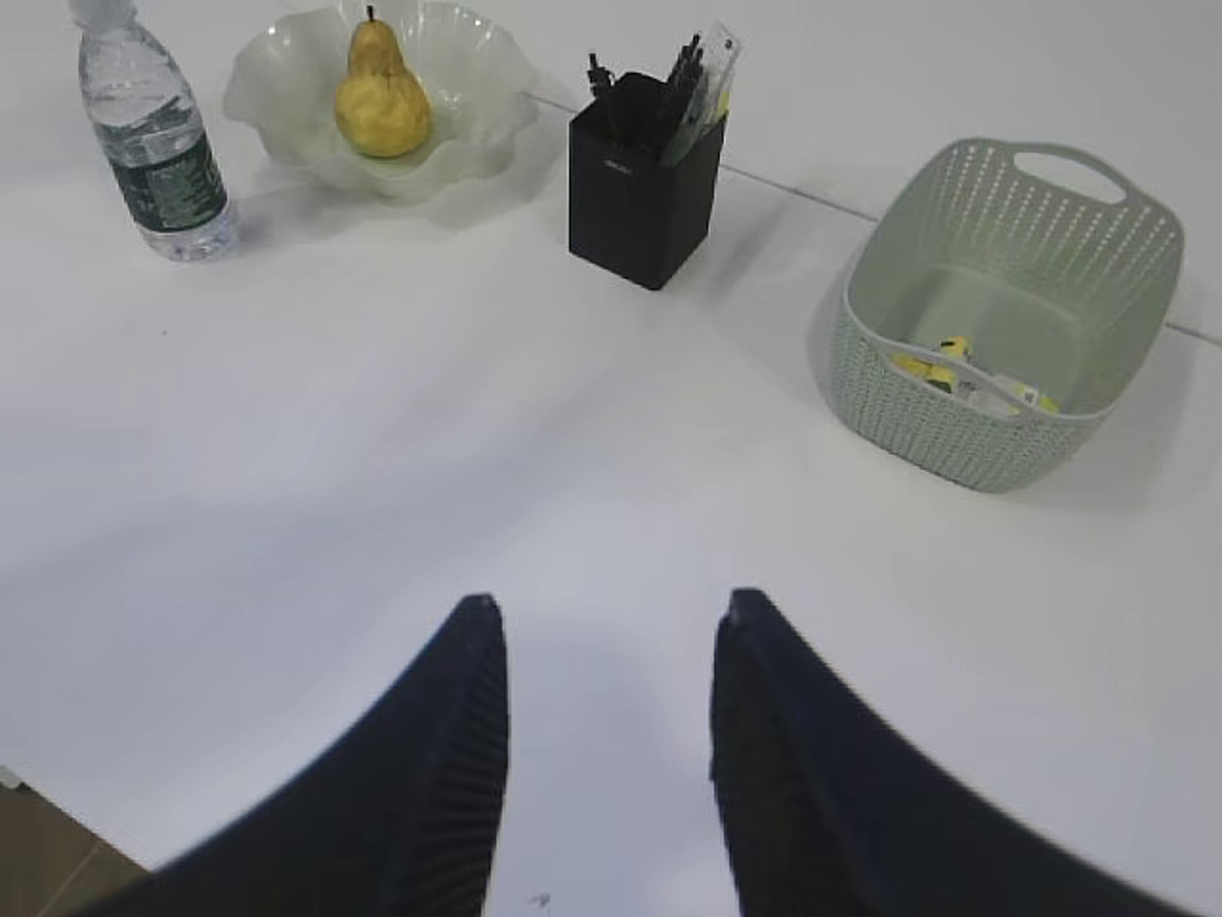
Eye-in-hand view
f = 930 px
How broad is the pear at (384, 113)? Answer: 2.2 inches
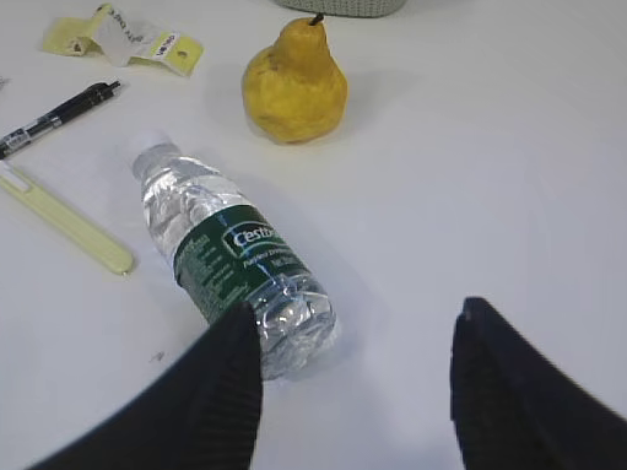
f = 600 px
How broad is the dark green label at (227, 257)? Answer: 2.3 inches
